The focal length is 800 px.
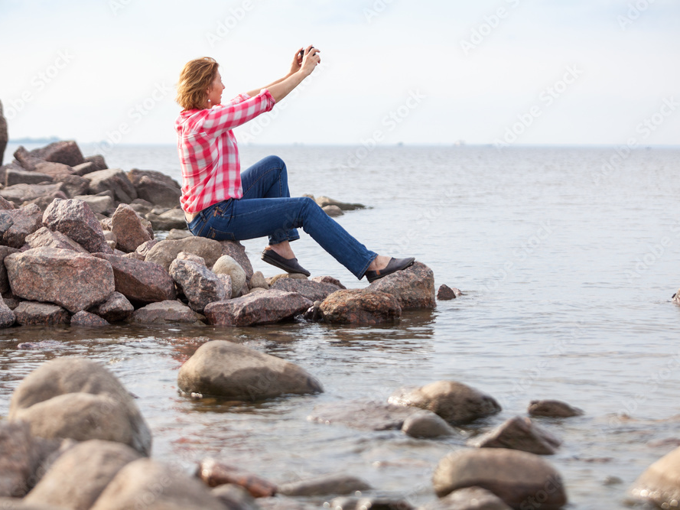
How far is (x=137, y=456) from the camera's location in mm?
3057

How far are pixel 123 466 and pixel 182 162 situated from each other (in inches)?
170

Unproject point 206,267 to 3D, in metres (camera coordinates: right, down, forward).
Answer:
(-1.25, 0.12, 7.44)

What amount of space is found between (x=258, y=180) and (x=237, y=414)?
3.41 m

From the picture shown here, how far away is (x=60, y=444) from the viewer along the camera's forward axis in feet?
11.0

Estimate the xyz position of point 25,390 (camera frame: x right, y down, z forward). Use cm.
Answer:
(-152, 65, 382)

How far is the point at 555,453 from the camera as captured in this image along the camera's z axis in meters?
3.84

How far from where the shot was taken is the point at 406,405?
454 cm

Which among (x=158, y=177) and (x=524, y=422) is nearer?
(x=524, y=422)

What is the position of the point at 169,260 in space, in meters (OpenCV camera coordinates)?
(-1.68, 0.05, 7.82)

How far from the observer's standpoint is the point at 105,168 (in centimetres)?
2178

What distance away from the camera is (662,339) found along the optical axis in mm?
6540

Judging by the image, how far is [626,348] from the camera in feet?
20.4

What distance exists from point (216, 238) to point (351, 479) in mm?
4615

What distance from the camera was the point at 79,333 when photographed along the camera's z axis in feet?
21.4

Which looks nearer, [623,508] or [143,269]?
[623,508]

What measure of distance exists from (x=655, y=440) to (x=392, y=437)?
51.9 inches

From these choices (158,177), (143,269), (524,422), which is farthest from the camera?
(158,177)

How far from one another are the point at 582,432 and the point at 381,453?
1106 millimetres

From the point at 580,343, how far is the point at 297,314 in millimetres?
2523

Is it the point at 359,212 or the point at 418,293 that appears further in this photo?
the point at 359,212

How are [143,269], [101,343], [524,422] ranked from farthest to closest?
1. [143,269]
2. [101,343]
3. [524,422]

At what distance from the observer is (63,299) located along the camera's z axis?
22.7 feet
